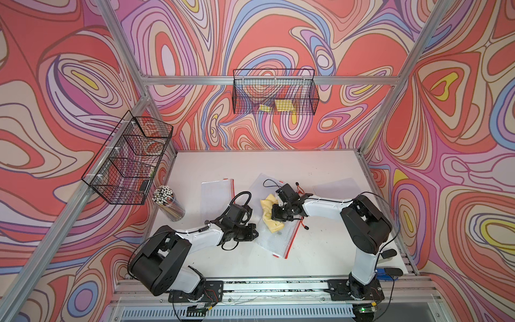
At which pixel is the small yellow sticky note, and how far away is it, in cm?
(264, 108), 83.9 cm
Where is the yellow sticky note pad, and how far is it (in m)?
(282, 104), 0.915 m
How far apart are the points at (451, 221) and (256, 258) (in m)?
0.72
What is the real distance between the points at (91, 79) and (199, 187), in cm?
61.8
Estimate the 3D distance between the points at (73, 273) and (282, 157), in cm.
105.2
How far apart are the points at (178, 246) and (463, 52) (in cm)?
104.0
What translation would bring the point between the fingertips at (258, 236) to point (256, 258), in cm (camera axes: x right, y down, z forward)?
-0.5, 8.1, -4.0
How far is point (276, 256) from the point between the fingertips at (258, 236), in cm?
11.4
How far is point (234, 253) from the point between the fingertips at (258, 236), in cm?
12.5
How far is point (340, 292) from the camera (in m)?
0.74
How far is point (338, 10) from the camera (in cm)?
74.9
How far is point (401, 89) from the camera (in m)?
0.93
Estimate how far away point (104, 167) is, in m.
0.66
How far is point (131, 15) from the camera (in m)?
0.73
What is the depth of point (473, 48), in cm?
61.2
